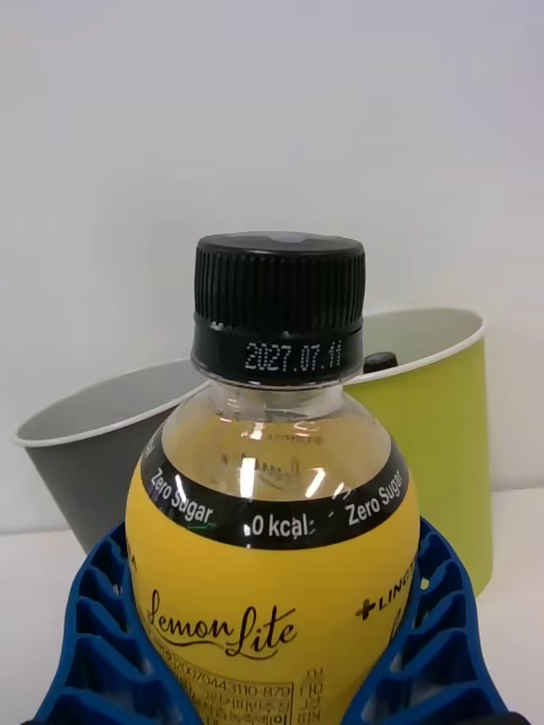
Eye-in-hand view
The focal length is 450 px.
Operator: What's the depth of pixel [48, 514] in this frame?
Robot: It's roughly 0.678 metres from the lens.
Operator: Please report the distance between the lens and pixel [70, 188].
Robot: I'd estimate 0.487 metres.
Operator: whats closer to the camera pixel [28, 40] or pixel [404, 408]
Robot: Pixel [404, 408] is nearer the lens.
